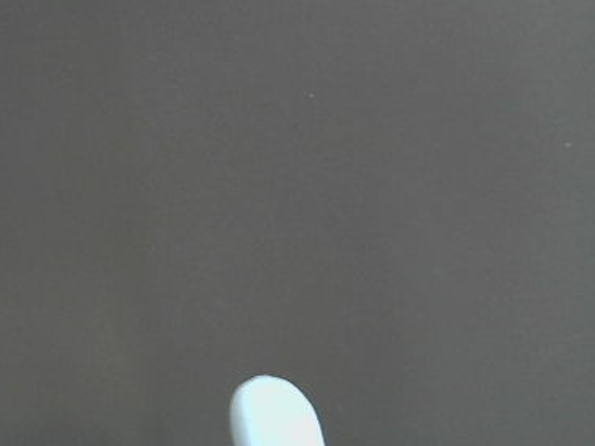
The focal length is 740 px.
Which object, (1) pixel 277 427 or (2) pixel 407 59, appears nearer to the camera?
(1) pixel 277 427

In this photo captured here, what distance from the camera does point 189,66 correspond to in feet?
0.968

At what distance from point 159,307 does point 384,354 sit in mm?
90

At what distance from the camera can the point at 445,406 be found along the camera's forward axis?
27.6 centimetres

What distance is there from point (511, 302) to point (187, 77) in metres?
0.150

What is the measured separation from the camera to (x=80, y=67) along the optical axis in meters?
0.302

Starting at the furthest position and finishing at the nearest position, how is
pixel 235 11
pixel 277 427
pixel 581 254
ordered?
pixel 235 11 → pixel 581 254 → pixel 277 427

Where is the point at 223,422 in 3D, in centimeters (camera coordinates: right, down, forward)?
(-2.9, 7.8, 28.7)

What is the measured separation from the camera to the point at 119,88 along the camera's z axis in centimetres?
29.9

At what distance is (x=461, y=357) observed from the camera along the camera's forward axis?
0.907 ft

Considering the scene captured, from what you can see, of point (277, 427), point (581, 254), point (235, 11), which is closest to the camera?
point (277, 427)

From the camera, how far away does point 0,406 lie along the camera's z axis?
0.987 ft

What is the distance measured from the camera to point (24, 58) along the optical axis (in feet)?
1.003

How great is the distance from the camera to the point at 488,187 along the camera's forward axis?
0.278 meters

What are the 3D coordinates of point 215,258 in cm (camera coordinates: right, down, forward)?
(-3.3, 1.4, 29.0)

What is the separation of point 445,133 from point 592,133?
5.0cm

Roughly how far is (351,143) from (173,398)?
0.122m

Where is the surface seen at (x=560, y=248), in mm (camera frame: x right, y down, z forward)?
(93, 9, 273)

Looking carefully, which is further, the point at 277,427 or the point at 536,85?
the point at 536,85

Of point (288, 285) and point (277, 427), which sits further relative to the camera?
point (288, 285)

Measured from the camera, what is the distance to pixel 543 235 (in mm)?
274

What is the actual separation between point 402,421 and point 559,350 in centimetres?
6.1

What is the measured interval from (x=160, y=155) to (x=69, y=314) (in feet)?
0.248
